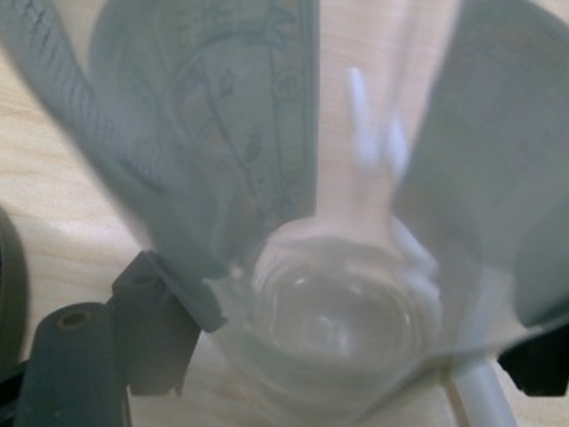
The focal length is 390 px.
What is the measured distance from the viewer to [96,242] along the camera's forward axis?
158mm

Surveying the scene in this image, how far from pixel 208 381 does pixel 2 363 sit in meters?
0.074

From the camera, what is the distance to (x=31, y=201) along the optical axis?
0.172m

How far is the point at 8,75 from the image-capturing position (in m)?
0.220

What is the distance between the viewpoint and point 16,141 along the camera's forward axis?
19.2 centimetres

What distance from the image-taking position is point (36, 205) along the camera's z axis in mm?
171

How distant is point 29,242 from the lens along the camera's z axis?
0.527ft

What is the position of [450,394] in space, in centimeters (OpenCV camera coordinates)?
(4.4, 4.8, 10.0)

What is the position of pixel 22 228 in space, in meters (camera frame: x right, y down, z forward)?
(-0.110, 0.006, 0.165)

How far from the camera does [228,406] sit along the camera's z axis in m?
0.116

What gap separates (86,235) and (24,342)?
0.044 m

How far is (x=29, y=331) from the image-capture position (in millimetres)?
140

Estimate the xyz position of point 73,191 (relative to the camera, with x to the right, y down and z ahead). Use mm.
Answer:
(-93, -10, 174)

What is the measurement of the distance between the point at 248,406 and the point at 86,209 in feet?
0.366

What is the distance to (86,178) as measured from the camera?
0.177 metres
